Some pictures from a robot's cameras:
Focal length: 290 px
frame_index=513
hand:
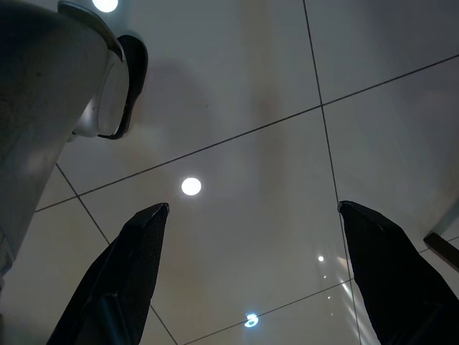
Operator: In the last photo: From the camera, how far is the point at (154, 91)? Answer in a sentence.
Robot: The point at (154, 91) sits about 22.9 inches away.
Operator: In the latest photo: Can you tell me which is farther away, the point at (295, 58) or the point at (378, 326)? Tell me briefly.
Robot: Probably the point at (295, 58).
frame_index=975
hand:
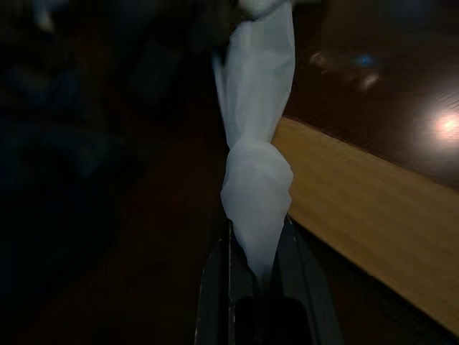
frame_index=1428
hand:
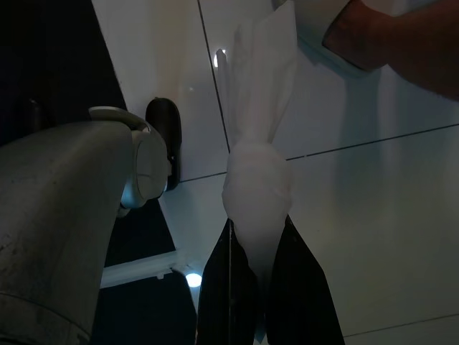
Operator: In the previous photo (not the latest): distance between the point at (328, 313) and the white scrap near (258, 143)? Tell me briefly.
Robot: Best guess: 2.2 inches.
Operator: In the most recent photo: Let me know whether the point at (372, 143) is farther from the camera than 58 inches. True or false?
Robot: False.
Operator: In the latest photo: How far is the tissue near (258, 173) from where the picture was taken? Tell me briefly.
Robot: Looks like 3.2 inches.
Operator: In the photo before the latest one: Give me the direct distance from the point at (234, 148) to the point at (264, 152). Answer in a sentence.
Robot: The distance is about 0.5 inches.
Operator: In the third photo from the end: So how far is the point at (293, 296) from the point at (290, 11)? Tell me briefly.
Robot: Close to 29.2 inches.
